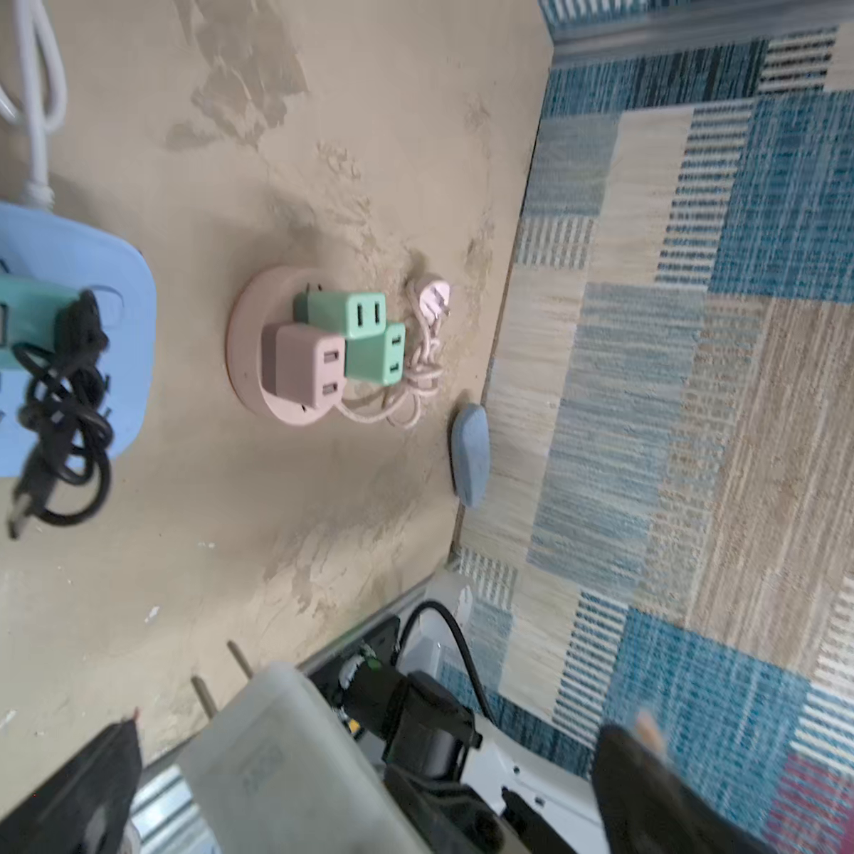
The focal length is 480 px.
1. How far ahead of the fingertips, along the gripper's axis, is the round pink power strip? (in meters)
roughly 0.239 metres
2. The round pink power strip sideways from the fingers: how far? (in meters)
0.068 metres to the left
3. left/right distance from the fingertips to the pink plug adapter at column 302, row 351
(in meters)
0.043 metres to the left
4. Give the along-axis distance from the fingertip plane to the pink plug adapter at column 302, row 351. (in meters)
roughly 0.219 metres
